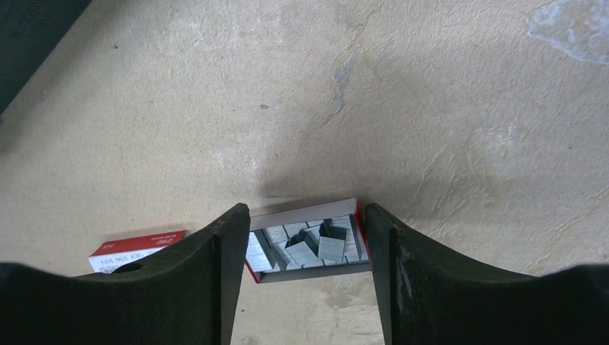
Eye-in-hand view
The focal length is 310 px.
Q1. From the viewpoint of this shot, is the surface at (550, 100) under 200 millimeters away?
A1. yes

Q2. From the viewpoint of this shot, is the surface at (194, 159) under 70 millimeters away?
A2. no

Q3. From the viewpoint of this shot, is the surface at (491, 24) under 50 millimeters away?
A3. no

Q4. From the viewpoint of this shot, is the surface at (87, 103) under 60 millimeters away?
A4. no

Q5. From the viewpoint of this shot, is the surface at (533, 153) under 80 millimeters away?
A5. no

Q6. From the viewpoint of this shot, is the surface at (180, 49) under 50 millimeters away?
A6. no

